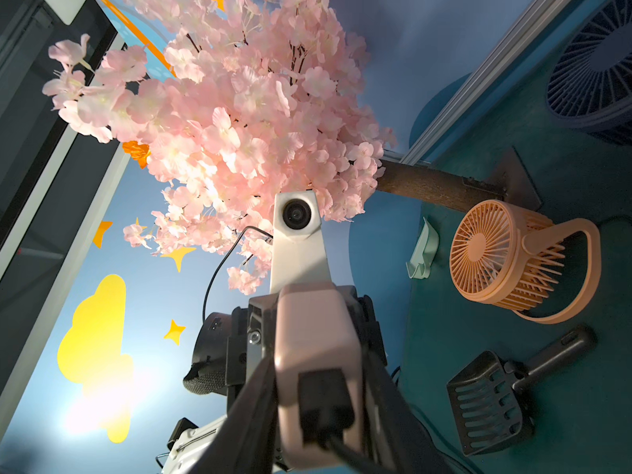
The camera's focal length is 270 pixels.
**Question:** Please report the distance between the lens and the point at (465, 245).
**Answer:** about 15.7 in

**Question:** Please report the distance between the lens and the point at (331, 360).
**Answer:** about 3.1 in

**Question:** Please report the distance between the lens and the point at (83, 292).
**Answer:** about 33.2 in

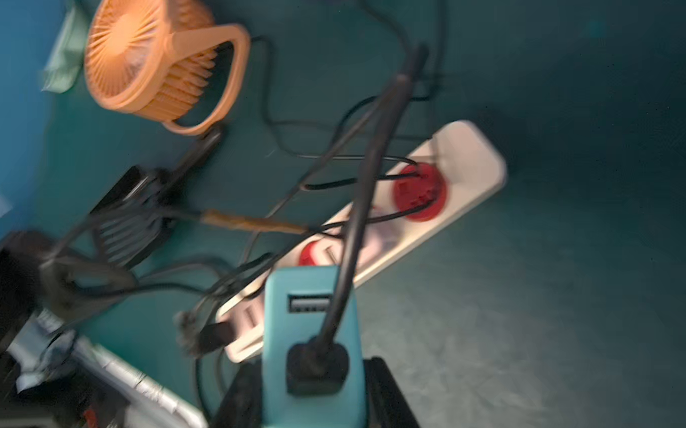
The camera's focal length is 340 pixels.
**Question:** Please report the distance between the lens and the point at (328, 3).
**Answer:** about 12.0 in

**Question:** Please report the distance between the lens and the point at (102, 138).
**Answer:** about 18.6 in

**Question:** Please report the distance between the lens and the point at (457, 242).
**Answer:** about 9.8 in

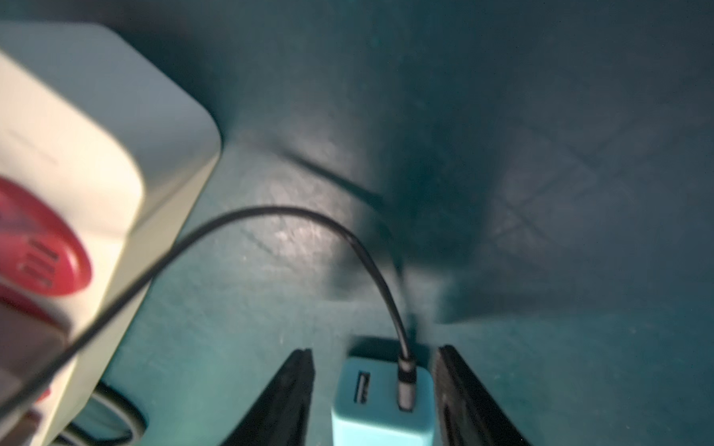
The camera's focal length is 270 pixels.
**Question:** Please report the distance between the lens and the point at (490, 409).
**Answer:** about 2.6 in

**Question:** Please report the distance between the lens and the point at (150, 294).
**Answer:** about 5.1 in

**Question:** Please report the distance between the lens and the point at (343, 223).
**Answer:** about 3.6 in

